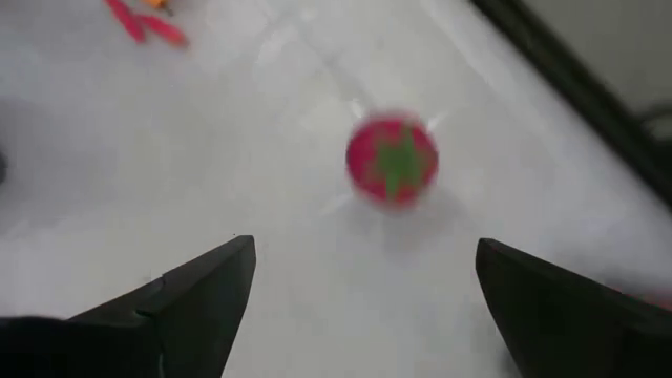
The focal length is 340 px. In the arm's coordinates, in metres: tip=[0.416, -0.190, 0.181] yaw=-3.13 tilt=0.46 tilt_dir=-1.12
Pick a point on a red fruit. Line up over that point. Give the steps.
Red fruit: pixel (393, 155)
Spot straight below the gripper: (395, 224)
Error right in the image ≈ 0.003 m
Error up in the image ≈ 0.047 m
Image right, in the arm's axes = (cos(yaw), sin(yaw)) = (cos(-3.13), sin(-3.13)) = (-1.000, -0.012)
Image up, in the arm's axes = (-sin(yaw), cos(yaw)) = (0.012, -1.000)
Move = error right × image right + error up × image up = 0.003 × (-1.000, -0.012) + 0.047 × (0.012, -1.000) = (-0.002, -0.047) m
Target = tip + move = (0.416, -0.190) + (-0.002, -0.047) = (0.414, -0.237) m
Length of the move = √((-0.002)² + (-0.047)²) = 0.047 m
Lined up already (within 0.02 m)? 0.047 ≥ 0.02, so no
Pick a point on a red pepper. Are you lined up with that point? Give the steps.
Red pepper: pixel (162, 27)
Spot straight below the gripper: (395, 224)
Error right in the image ≈ -0.214 m
Error up in the image ≈ 0.182 m
Image right, in the arm's axes = (cos(yaw), sin(yaw)) = (cos(-3.13), sin(-3.13)) = (-1.000, -0.012)
Image up, in the arm's axes = (-sin(yaw), cos(yaw)) = (0.012, -1.000)
Move = error right × image right + error up × image up = -0.214 × (-1.000, -0.012) + 0.182 × (0.012, -1.000) = (0.216, -0.179) m
Target = tip + move = (0.416, -0.190) + (0.216, -0.179) = (0.632, -0.369) m
Length of the move = √(0.216² + (-0.179)²) = 0.281 m
Lined up (within 0.02 m)? 0.281 ≥ 0.02, so no
